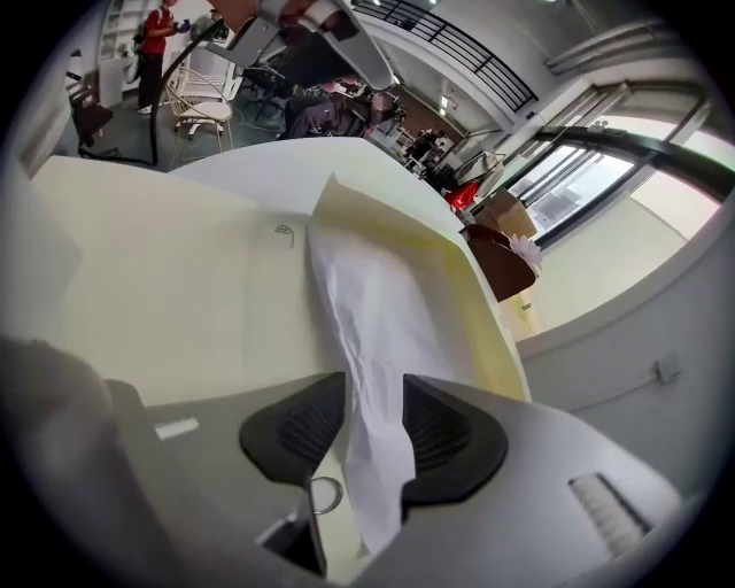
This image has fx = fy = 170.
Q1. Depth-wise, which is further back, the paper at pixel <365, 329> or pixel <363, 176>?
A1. pixel <363, 176>

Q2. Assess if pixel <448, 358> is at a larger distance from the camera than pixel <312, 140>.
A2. No

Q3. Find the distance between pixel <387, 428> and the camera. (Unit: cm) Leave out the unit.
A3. 12.1

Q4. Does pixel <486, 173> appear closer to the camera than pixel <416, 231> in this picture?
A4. No

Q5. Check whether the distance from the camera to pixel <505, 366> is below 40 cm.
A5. Yes

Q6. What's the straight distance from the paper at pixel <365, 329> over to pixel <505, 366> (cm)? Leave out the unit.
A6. 18.2

